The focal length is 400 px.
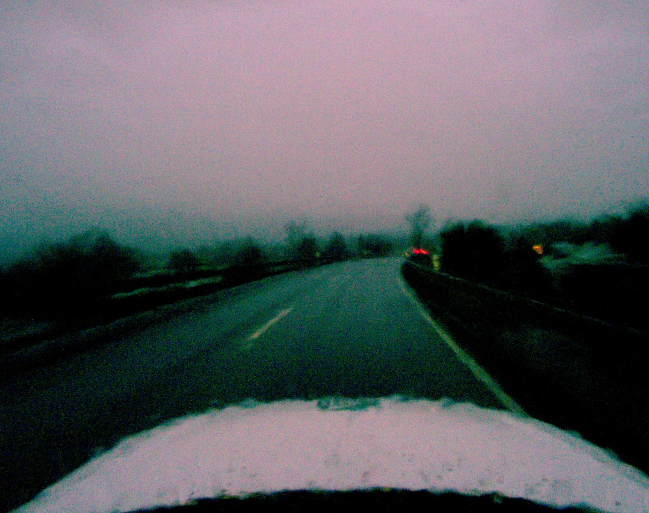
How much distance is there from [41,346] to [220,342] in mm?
2751

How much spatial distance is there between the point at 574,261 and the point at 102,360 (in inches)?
291

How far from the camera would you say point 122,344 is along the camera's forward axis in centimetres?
647

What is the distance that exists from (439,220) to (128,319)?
9.63 meters

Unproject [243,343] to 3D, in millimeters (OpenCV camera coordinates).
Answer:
(-1313, 1393, 6560)

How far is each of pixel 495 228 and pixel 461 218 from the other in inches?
154

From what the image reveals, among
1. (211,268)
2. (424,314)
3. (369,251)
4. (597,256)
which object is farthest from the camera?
(369,251)

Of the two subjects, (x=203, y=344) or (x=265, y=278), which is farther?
(x=265, y=278)

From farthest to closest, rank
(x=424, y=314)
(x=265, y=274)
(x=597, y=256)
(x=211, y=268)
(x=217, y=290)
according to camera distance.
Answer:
(x=265, y=274) > (x=211, y=268) > (x=217, y=290) > (x=424, y=314) > (x=597, y=256)

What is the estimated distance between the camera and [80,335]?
24.1 ft

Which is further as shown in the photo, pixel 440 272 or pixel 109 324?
pixel 440 272

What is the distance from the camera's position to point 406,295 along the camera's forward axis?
1364 cm

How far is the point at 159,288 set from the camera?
14.0 m

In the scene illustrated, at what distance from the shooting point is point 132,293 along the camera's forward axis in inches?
501

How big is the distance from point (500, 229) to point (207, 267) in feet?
126

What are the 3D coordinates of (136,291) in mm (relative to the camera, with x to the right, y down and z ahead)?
(-6016, 1114, 13098)

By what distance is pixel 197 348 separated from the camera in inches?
237

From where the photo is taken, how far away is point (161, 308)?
10336mm

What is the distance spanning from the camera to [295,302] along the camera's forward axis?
10586mm

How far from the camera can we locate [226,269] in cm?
1725

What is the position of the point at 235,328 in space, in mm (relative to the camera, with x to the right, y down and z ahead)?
(-1654, 1338, 7566)

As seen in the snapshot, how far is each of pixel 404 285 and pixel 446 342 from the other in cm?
889

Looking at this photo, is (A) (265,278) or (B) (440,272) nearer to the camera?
(B) (440,272)
